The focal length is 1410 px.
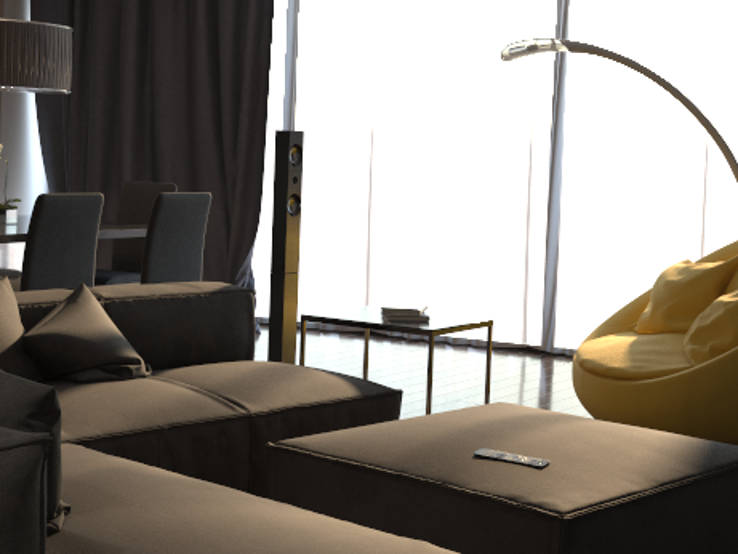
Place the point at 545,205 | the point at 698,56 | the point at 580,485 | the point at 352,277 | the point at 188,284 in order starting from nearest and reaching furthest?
the point at 580,485 → the point at 188,284 → the point at 698,56 → the point at 545,205 → the point at 352,277

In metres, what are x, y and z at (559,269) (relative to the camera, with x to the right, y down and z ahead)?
(1.15, -0.04, 8.41)

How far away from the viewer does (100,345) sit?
4613 mm

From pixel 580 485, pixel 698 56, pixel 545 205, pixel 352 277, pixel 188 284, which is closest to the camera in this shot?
pixel 580 485

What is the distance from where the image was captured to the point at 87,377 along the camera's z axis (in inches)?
178

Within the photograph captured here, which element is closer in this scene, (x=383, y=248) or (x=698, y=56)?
(x=698, y=56)

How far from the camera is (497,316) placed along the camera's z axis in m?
8.62

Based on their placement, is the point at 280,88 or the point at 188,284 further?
the point at 280,88

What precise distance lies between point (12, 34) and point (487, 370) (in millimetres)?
2733

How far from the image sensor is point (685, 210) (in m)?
8.03

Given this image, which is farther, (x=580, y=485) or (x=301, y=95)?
(x=301, y=95)

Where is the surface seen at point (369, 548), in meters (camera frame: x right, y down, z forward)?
(0.00, 0.55, 2.92)

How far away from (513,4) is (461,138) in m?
0.88

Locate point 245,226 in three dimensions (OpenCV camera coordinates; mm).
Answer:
(-794, -333, 9343)

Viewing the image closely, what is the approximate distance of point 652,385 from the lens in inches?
212

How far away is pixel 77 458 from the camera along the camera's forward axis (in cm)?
365

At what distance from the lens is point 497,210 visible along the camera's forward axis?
8541 mm

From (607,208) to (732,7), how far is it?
1.38m

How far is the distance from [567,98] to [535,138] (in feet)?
1.02

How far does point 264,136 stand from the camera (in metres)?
9.22

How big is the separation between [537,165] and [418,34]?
114 centimetres

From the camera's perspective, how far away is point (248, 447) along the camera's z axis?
14.5ft

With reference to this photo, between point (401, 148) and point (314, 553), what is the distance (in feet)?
20.3
